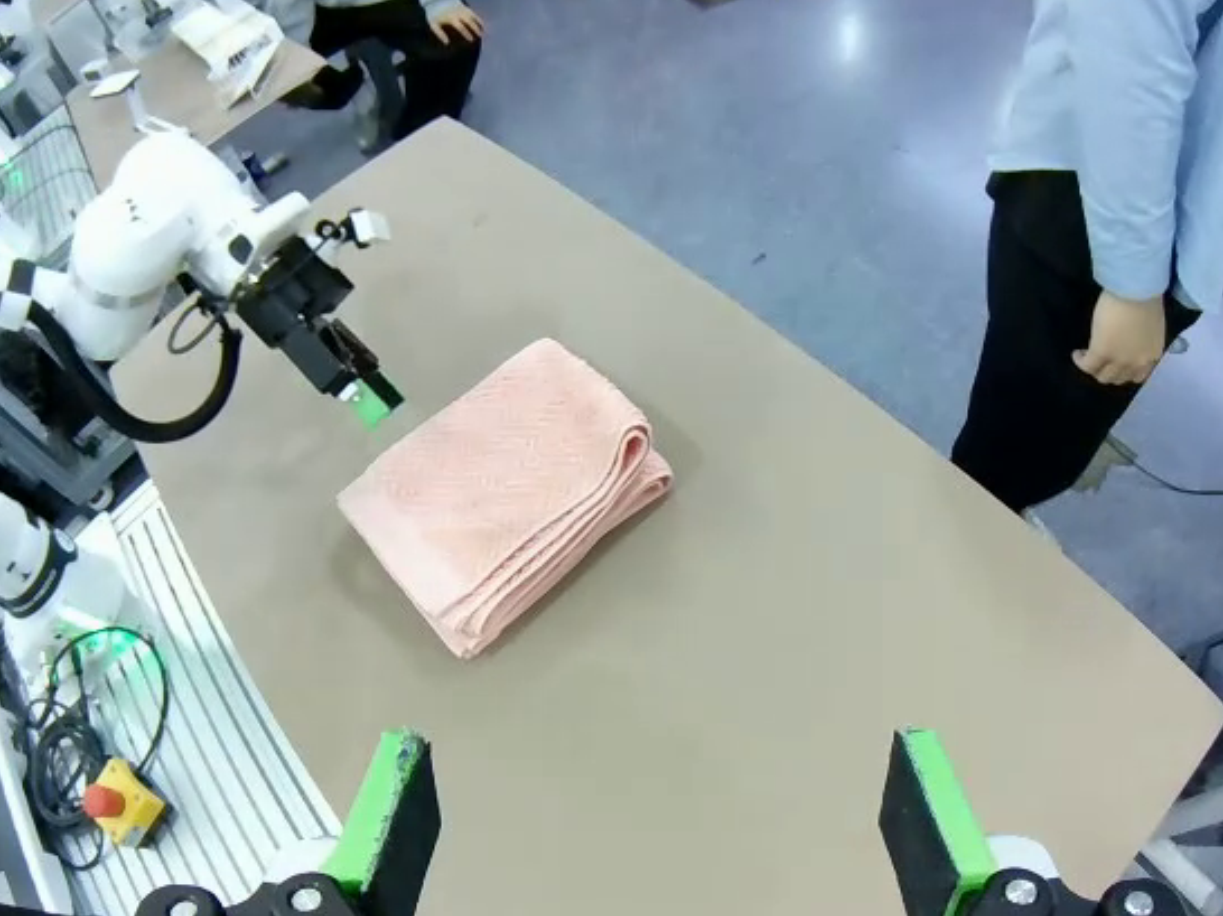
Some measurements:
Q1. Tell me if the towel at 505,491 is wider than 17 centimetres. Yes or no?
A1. yes

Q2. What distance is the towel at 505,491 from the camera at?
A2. ~66.7 centimetres

